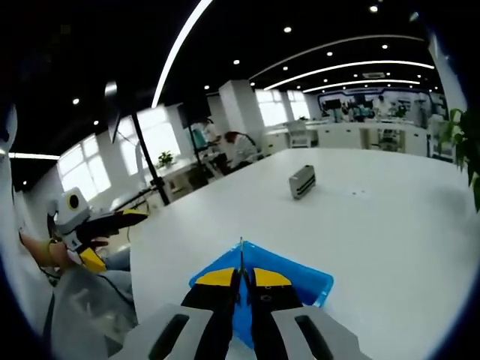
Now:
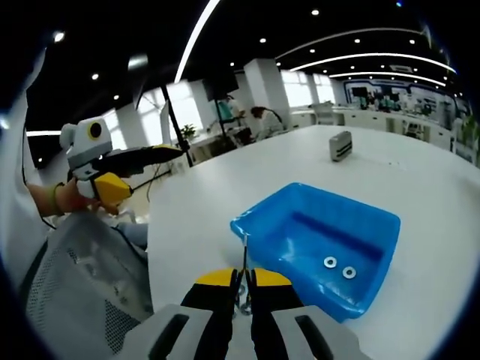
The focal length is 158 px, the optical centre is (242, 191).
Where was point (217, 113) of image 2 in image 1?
[192, 141]
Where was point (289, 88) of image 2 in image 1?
[264, 108]
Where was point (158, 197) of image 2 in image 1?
[137, 239]
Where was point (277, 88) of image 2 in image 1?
[251, 109]
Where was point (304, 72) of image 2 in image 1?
[278, 90]
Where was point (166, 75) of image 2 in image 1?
[143, 99]
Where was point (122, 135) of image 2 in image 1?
[102, 162]
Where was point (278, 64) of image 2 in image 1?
[252, 84]
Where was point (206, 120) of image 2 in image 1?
[183, 145]
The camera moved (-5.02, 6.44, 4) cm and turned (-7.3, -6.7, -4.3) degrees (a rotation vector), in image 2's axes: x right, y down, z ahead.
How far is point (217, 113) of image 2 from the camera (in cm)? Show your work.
Same point in image 1: (192, 141)
Lens distortion: too large to triangulate
Depth ≈ 174.1 cm
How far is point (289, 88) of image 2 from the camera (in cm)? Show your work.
Same point in image 1: (264, 108)
Lens distortion: too large to triangulate
Depth ≈ 415.1 cm
